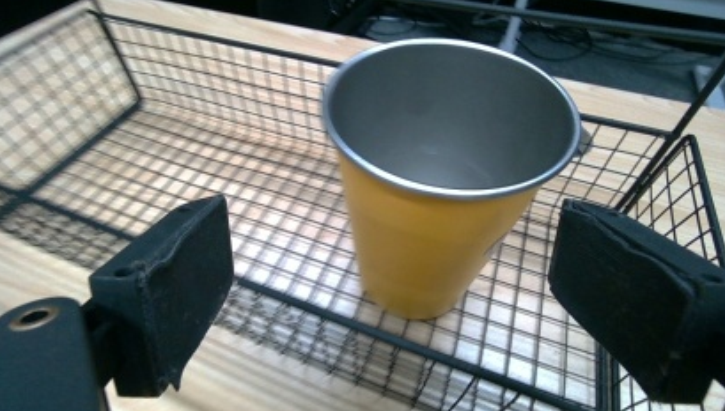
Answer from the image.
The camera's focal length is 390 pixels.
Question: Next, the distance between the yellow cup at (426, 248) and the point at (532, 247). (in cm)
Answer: About 12.8 centimetres

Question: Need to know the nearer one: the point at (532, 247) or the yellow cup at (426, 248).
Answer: The yellow cup at (426, 248)

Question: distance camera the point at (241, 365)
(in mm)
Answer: About 187 millimetres

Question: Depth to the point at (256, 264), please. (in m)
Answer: About 0.221 metres

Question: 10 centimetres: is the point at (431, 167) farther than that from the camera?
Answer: Yes

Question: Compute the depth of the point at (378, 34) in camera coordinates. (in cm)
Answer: About 172.7 centimetres

